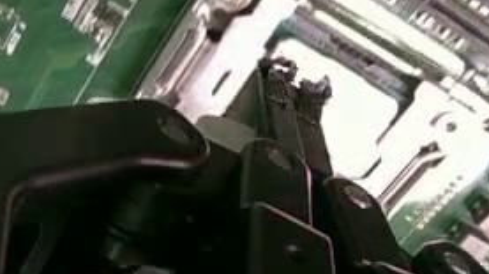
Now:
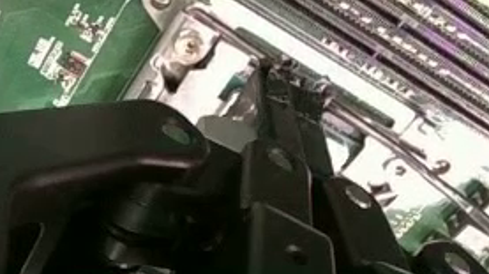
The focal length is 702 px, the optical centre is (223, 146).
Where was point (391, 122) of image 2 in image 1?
[440, 75]
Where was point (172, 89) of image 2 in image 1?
[214, 38]
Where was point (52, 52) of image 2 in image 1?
[87, 1]
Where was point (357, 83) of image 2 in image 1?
[407, 32]
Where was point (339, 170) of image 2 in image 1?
[387, 127]
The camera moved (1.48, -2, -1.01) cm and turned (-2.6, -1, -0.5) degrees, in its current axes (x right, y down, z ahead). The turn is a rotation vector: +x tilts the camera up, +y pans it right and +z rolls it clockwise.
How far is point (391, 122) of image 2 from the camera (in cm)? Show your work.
In image 1: (440, 75)
Lens distortion: small
With the camera's turn undone = (440, 75) rotated by (2.6, 1, 0.5) degrees = (456, 44)
Parallax in y = 44 − 122 = -78 px
Pixels from centre = 44 − 146 = -102 px
Depth = (focal length × move down − pixels from centre × move ahead) ÷ parallax = (702 × (-2) − (-102) × (-1.01)) ÷ (-78) = (-1404 − 103.02) ÷ (-78) = -1507.02 ÷ (-78) = 19.3 cm
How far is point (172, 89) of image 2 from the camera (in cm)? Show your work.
In image 1: (214, 38)
Lens distortion: small
With the camera's turn undone = (214, 38) rotated by (2.6, 1, 0.5) degrees = (227, 5)
Parallax in y = 5 − 89 = -84 px
Pixels from centre = 5 − 146 = -141 px
Depth = (focal length × move down − pixels from centre × move ahead) ÷ parallax = (702 × (-2) − (-141) × (-1.01)) ÷ (-84) = (-1404 − 142.41) ÷ (-84) = -1546.41 ÷ (-84) = 18.4 cm
